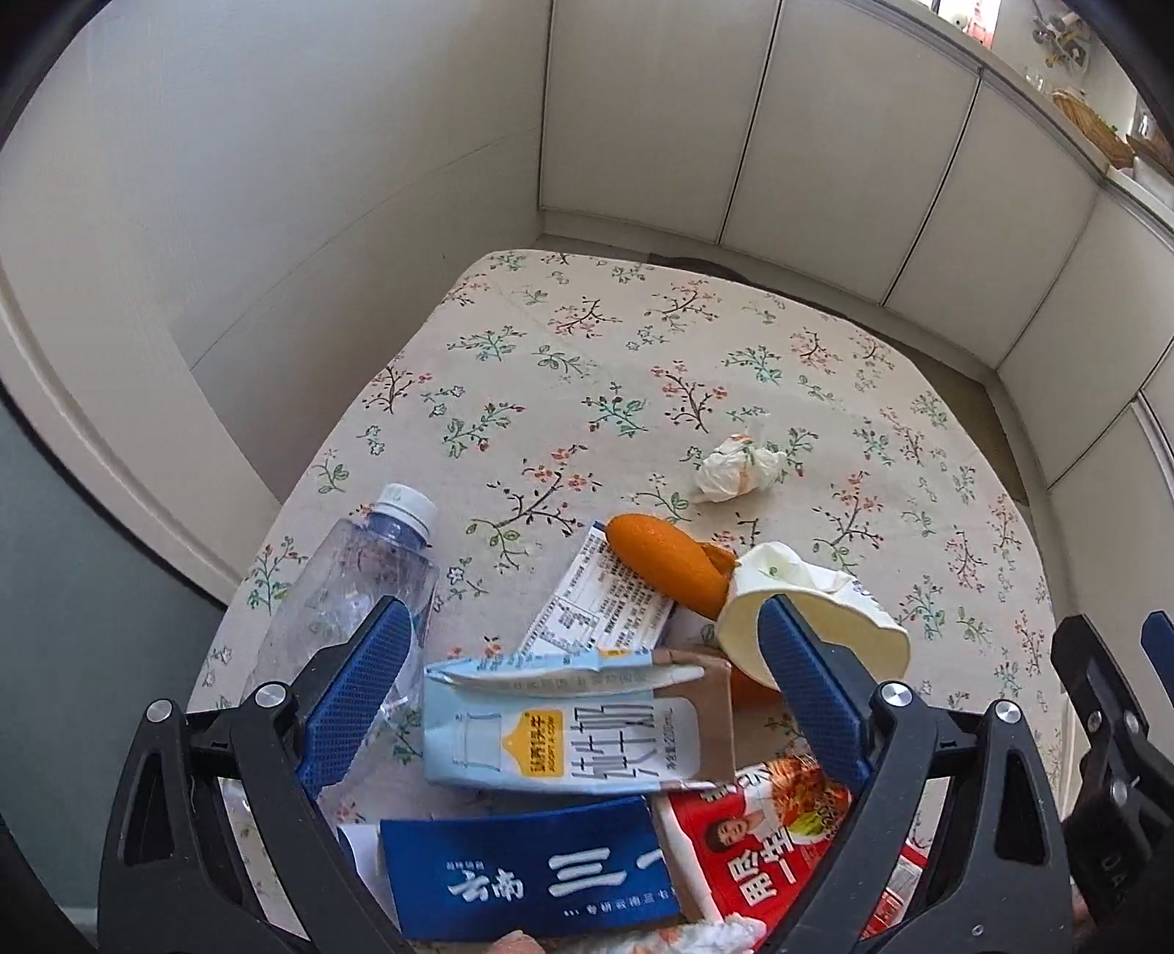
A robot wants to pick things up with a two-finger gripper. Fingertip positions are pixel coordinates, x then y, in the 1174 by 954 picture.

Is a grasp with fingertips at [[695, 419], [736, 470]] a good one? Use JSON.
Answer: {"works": false, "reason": "finger_hits_object"}

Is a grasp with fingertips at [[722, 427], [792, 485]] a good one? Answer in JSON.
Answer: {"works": true}

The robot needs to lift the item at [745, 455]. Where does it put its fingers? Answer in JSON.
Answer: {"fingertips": [[702, 445], [773, 508]]}

